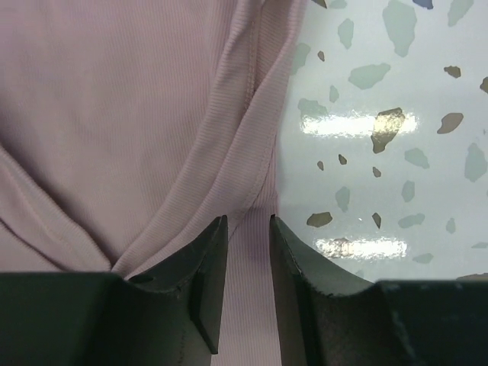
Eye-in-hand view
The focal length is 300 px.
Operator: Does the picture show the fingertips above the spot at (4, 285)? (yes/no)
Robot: yes
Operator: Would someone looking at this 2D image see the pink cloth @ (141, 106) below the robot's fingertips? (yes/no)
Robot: no
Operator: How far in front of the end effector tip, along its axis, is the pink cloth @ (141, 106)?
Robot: ~5.8 centimetres
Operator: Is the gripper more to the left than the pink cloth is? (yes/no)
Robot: no
